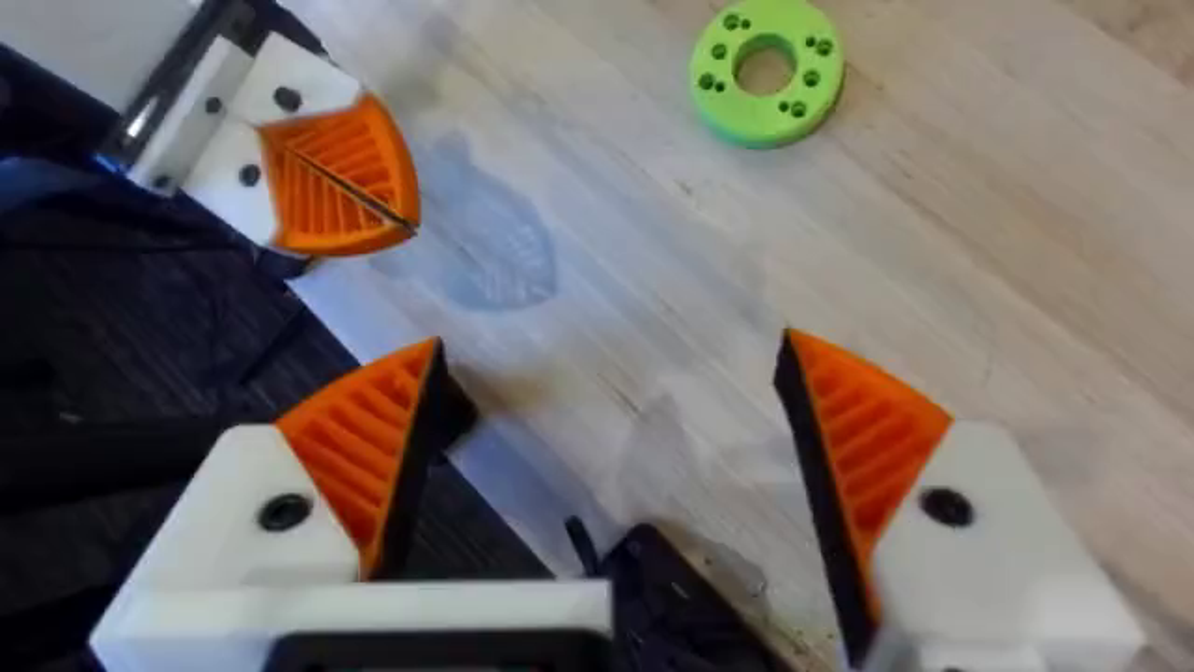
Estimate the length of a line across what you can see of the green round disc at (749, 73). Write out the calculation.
Physical size ≈ 8.8 cm
Edges: (689, 73), (842, 73)
Size in pixels = 842 - 689 = 153 px
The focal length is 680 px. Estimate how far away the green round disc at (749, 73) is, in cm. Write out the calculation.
Distance = focal length × physical size / size in pixels = 680 × 8.8 / 153 = 39.1 cm
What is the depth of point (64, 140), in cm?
28.9
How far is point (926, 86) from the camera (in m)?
0.399
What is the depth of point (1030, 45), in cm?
38.6
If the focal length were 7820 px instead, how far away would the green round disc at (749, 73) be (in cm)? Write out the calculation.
Distance = focal length × physical size / size in pixels = 7820 × 8.8 / 153 = 449.8 cm
